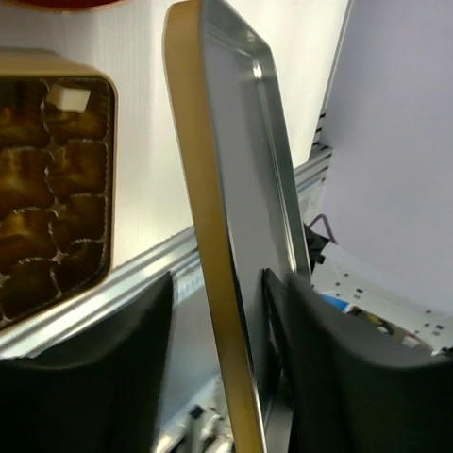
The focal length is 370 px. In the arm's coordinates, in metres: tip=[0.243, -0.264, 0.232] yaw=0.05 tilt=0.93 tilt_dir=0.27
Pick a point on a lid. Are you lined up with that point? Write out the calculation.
Lid: at (228, 113)
Where the gripper would land if lowered vertically: (14, 151)
Offset right in the image ≈ 0.043 m
Offset up in the image ≈ 0.044 m
Image right, in the arm's axes = (cos(yaw), sin(yaw)) = (cos(0.05), sin(0.05)) = (0.999, 0.050)
Image up, in the arm's axes = (-sin(yaw), cos(yaw)) = (-0.050, 0.999)
Move = offset right × image right + offset up × image up = 0.043 × (0.999, 0.050) + 0.044 × (-0.050, 0.999) = (0.041, 0.046) m
Goal = tip + move = (0.243, -0.264) + (0.041, 0.046) = (0.284, -0.218) m
Distance to move = √(0.041² + 0.046²) = 0.062 m
Lined up (within 0.02 m)? 0.062 ≥ 0.02, so no
